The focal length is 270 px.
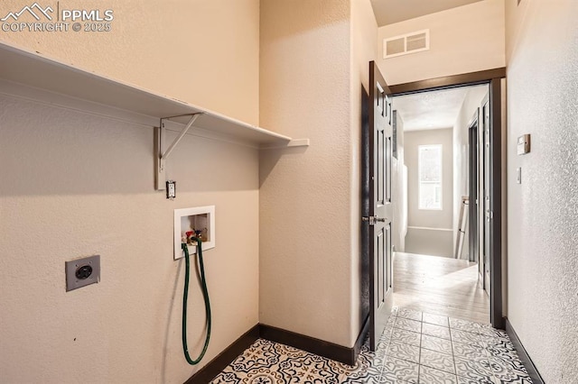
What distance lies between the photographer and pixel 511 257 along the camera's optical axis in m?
2.15

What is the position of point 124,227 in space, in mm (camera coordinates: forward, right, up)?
(1233, -743, -161)

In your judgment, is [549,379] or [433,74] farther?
[433,74]

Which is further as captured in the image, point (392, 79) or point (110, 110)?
point (392, 79)

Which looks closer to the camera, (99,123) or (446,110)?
(99,123)

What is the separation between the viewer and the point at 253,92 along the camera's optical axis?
2113mm

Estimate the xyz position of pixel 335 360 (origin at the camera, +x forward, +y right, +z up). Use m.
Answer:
(1.88, 0.32, -1.16)

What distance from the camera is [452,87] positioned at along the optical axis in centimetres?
249

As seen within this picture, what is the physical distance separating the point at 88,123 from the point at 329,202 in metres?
1.40

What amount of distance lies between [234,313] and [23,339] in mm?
1166

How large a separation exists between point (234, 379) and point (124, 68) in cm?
183

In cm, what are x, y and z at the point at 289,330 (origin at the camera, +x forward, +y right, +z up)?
(206, 0, -104)

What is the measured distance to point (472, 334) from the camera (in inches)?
88.7

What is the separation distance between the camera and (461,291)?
10.5 ft

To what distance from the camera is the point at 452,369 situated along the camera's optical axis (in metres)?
1.82

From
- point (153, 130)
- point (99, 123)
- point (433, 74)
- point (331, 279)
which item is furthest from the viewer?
point (433, 74)

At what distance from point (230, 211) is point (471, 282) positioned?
334 cm

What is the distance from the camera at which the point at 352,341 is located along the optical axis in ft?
6.13

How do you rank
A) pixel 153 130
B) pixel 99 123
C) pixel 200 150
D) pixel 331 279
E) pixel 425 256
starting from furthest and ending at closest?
pixel 425 256, pixel 331 279, pixel 200 150, pixel 153 130, pixel 99 123

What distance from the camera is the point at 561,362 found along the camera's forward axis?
131cm

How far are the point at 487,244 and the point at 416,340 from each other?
1.72 metres

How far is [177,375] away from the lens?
148 centimetres

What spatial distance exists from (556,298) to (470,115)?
3611mm
